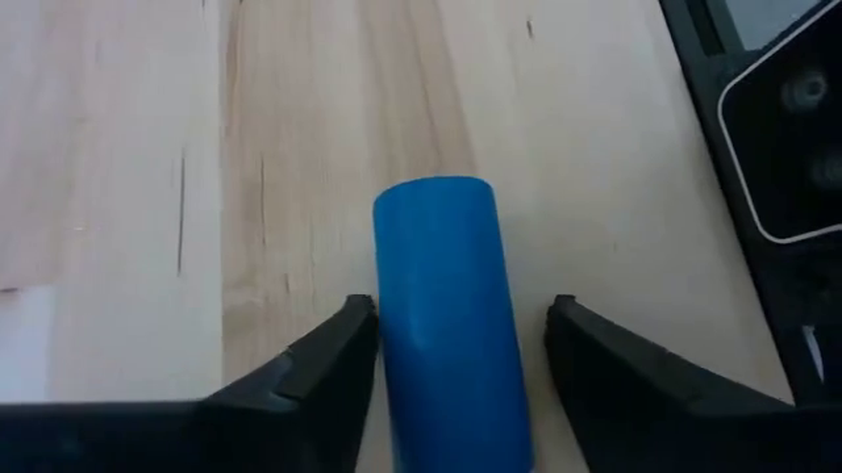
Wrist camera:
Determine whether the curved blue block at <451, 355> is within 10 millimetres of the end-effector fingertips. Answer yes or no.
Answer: No
